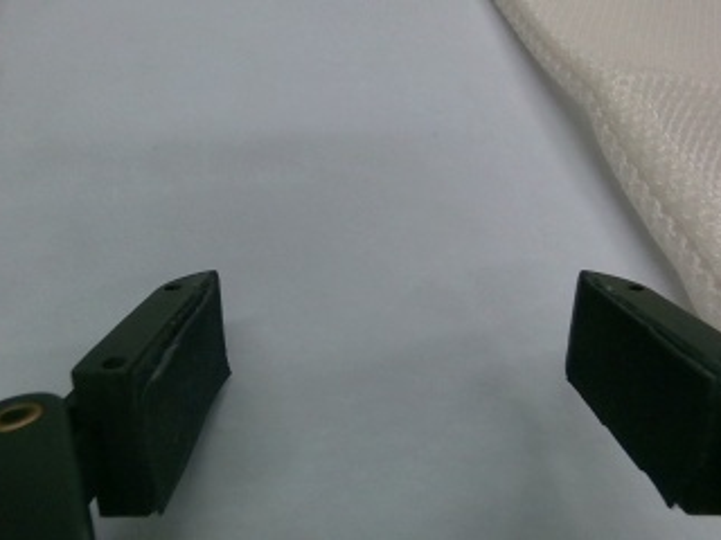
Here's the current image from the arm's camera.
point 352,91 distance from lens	16 cm
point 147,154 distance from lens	13 cm
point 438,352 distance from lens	12 cm
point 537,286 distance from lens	14 cm
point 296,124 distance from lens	15 cm
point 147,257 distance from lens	12 cm
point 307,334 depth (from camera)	12 cm
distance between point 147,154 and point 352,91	7 cm
